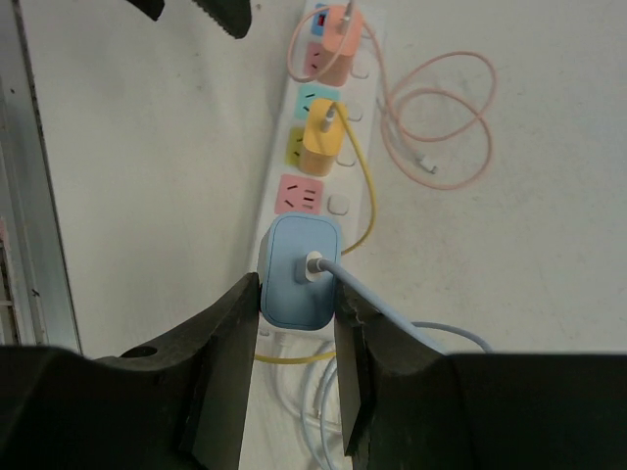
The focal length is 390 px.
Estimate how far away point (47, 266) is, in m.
0.301
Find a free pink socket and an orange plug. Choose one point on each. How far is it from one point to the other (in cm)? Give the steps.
Free pink socket: pixel (300, 194), depth ~ 29.9 cm
Orange plug: pixel (337, 39), depth ~ 28.6 cm
Difference in the image plane ~ 11.8 cm
Depth difference = 29.9 - 28.6 = 1.3 cm
Distance = sqrt(difference in the image plane**2 + depth difference**2) = sqrt(11.8**2 + 1.3**2) = 11.9 cm
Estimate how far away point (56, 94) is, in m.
0.325
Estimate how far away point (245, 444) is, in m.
0.284
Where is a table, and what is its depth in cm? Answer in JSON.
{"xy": [146, 147], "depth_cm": 32.4}
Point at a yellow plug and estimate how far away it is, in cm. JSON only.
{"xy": [324, 142], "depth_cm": 26.6}
